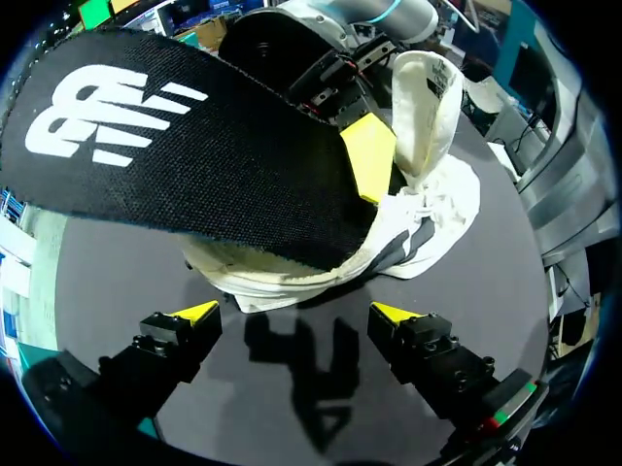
What is the distance between the camera and the spot at pixel (436, 280) (m)? Just the number. -> 0.176
What is the distance between the camera and the spot at pixel (362, 367) (m)? Just the number. -> 0.150
What is the distance between the camera and the spot at pixel (356, 118) (m)? Just the number. -> 0.088
What is the distance between the camera and the spot at pixel (419, 287) (m)? Just the number. -> 0.175
What is the distance between the camera and the spot at pixel (401, 295) (m)? Just the number. -> 0.173
What is the distance between the camera and the spot at pixel (475, 236) (m)? Just the number. -> 0.190
